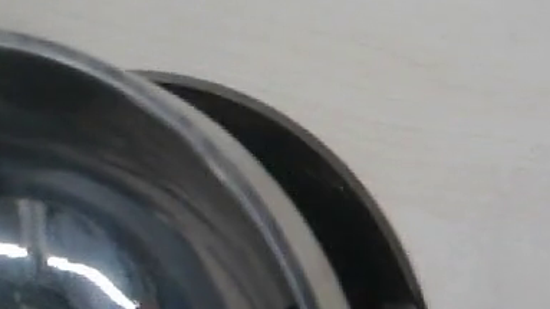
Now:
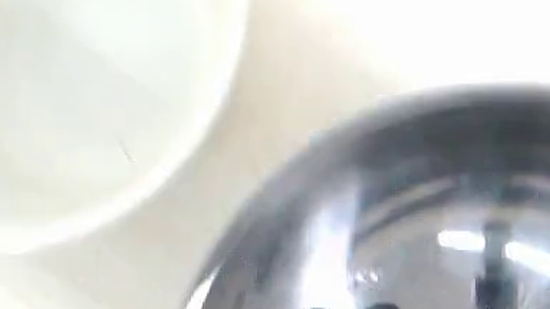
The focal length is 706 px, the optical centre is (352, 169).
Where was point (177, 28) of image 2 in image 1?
out of view
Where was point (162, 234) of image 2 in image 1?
out of view
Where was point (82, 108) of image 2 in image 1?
out of view
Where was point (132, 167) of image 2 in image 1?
out of view
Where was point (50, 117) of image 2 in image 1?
out of view
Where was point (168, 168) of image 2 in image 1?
out of view
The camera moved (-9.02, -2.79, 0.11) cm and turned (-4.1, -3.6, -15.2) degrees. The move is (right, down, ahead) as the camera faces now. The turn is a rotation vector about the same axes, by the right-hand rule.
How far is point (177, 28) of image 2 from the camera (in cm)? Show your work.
Match in image 1: out of view, so can't triangulate
Depth: about 24.6 cm
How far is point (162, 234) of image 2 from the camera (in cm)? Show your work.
Match in image 1: out of view, so can't triangulate
Depth: about 23.9 cm
